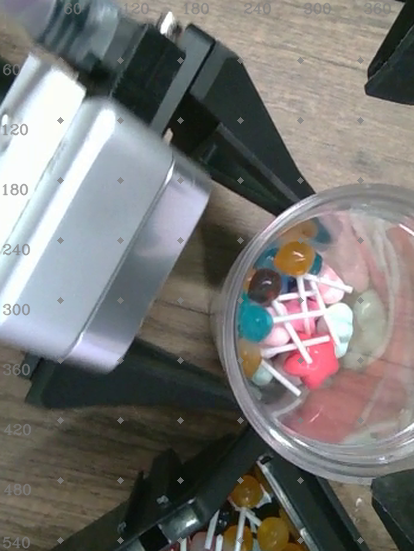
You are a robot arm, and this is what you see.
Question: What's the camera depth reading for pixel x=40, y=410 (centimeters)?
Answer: 21.6

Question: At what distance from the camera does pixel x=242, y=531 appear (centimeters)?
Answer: 19.7

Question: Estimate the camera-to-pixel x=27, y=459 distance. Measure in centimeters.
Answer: 21.4

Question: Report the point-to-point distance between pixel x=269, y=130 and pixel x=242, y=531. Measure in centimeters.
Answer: 16.5

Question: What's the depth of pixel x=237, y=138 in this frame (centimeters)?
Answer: 14.3

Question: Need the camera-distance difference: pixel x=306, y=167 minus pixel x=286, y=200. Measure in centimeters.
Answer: 6.3

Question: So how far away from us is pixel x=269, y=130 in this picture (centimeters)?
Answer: 14.8

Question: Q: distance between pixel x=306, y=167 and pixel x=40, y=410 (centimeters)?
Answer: 17.1

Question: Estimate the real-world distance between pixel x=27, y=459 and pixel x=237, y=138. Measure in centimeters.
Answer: 17.2

